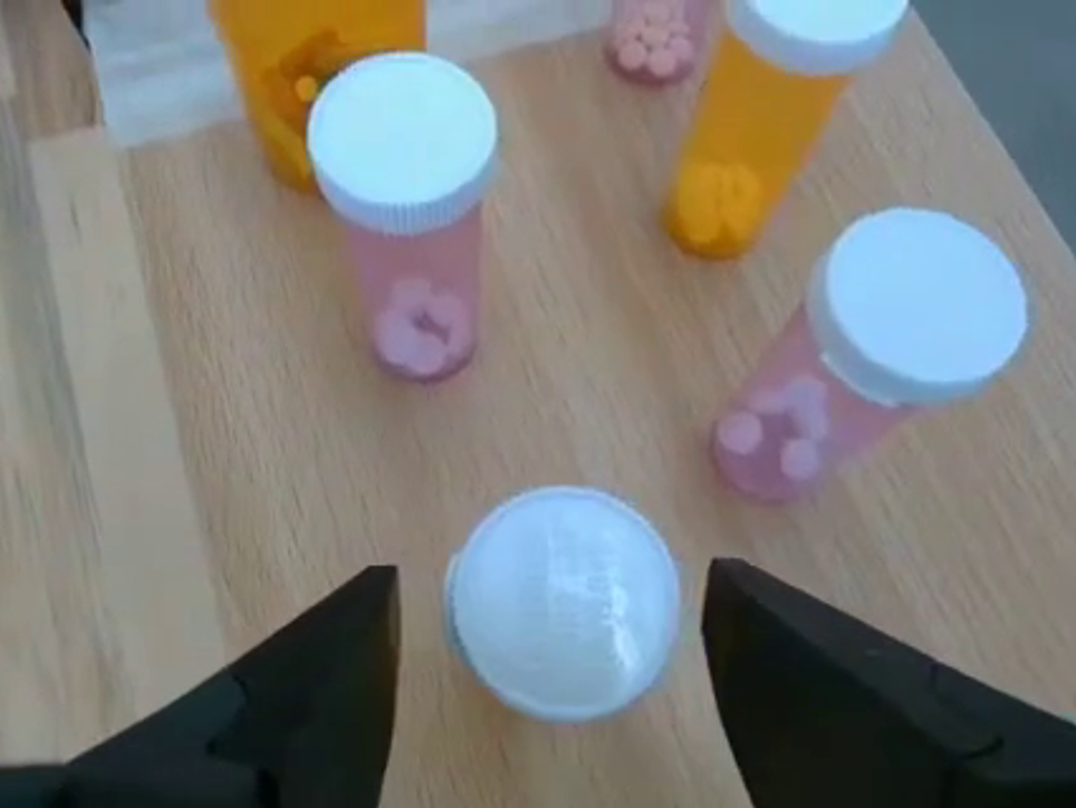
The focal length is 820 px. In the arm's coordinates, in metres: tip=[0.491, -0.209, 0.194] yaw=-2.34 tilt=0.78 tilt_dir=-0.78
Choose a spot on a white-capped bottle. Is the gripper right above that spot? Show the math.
White-capped bottle: pixel (561, 602)
Where the gripper would land: (557, 596)
Error right in the picture: about -0.002 m
Error up in the picture: about -0.006 m
Picture right, in the arm's axes = (cos(yaw), sin(yaw)) = (cos(-2.34), sin(-2.34)) = (-0.696, -0.718)
Picture up, in the arm's axes = (-sin(yaw), cos(yaw)) = (0.718, -0.696)
Move = error right * picture right + error up * picture up = -0.002 * (-0.696, -0.718) + (-0.006) * (0.718, -0.696) = (-0.003, 0.006) m
Target = tip + move = (0.491, -0.209) + (-0.003, 0.006) = (0.488, -0.203) m
Length of the move = sqrt((-0.003)^2 + 0.006^2) = 0.007 m
Lined up (within 0.02 m)? 0.007 < 0.02, so yes
